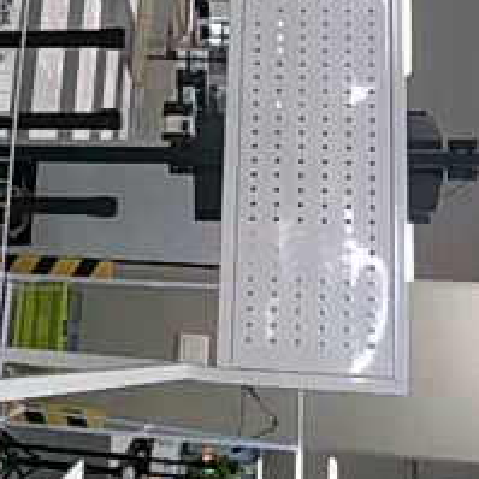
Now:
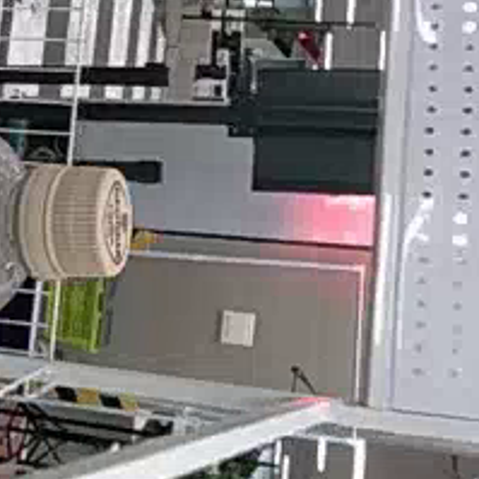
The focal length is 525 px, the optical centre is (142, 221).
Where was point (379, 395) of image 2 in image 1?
[223, 358]
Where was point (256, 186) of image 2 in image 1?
[198, 217]
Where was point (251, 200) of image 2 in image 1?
[196, 230]
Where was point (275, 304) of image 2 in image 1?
hidden
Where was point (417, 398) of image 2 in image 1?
[250, 359]
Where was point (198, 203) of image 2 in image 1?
[155, 234]
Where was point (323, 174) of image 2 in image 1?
hidden
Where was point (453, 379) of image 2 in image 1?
[273, 344]
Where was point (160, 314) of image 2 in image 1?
[122, 338]
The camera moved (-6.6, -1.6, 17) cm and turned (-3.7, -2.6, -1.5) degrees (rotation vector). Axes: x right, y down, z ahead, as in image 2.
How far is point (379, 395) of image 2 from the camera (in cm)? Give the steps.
Same point in image 1: (223, 358)
Lens distortion: small
Without the rotation = (223, 358) rotated by (3.7, 2.6, 1.5) degrees = (243, 326)
Parallax in x = 243 - 379 = -136 px
Pixels from centre = 243 - 142 = 101 px
Depth = (focal length · move right - pixels from centre · move ahead) / parallax = (525 · (-6.6) - 101 · 17) / (-136) = (-3465 - 1717) / (-136) = -5182 / (-136) = 38.1 cm
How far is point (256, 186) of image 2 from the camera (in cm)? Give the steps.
Same point in image 1: (198, 217)
Lens distortion: small
Without the rotation = (198, 217) rotated by (3.7, 2.6, 1.5) degrees = (223, 185)
Parallax in x = 223 - 256 = -33 px
Pixels from centre = 223 - 142 = 81 px
Depth = (focal length · move right - pixels from centre · move ahead) / parallax = (525 · (-6.6) - 81 · 17) / (-33) = (-3465 - 1377) / (-33) = -4842 / (-33) = 146.7 cm
